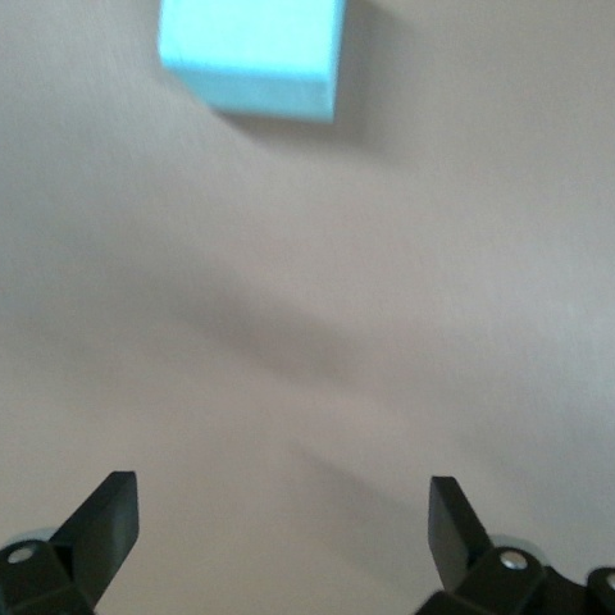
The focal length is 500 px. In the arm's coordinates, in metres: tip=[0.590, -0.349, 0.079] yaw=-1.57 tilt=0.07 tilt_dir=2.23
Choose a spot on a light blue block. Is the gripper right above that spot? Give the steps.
Light blue block: pixel (254, 58)
Where the gripper would land: (304, 415)
Offset right in the image: about -0.009 m
Offset up in the image: about 0.146 m
Image right, in the arm's axes = (cos(yaw), sin(yaw)) = (cos(-1.57), sin(-1.57)) = (0.001, -1.000)
Image up, in the arm's axes = (-sin(yaw), cos(yaw)) = (1.000, 0.001)
Move = offset right * image right + offset up * image up = -0.009 * (0.001, -1.000) + 0.146 * (1.000, 0.001) = (0.146, 0.009) m
Goal = tip + move = (0.590, -0.349) + (0.146, 0.009) = (0.736, -0.340) m
Length of the move = sqrt(0.146^2 + 0.009^2) = 0.146 m
Lined up (within 0.02 m)? 0.146 >= 0.02, so no
